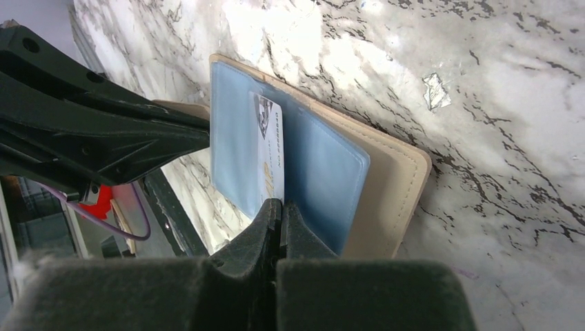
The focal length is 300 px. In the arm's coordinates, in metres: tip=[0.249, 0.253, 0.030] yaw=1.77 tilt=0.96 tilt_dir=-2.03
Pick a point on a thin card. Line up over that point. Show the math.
Thin card: pixel (269, 110)
Going straight down, the gripper lands at: (311, 194)
Error right in the image ≈ -0.019 m
Error up in the image ≈ 0.044 m
Image right, in the arm's axes = (cos(yaw), sin(yaw)) = (cos(1.77), sin(1.77)) = (-0.198, 0.980)
Image up, in the arm's axes = (-sin(yaw), cos(yaw)) = (-0.980, -0.198)
Move = error right * image right + error up * image up = -0.019 * (-0.198, 0.980) + 0.044 * (-0.980, -0.198) = (-0.039, -0.027) m
Goal = tip + move = (0.249, 0.253) + (-0.039, -0.027) = (0.210, 0.226) m
Distance to move = sqrt((-0.039)^2 + (-0.027)^2) = 0.047 m
Already lined up (within 0.02 m)? 0.047 >= 0.02, so no
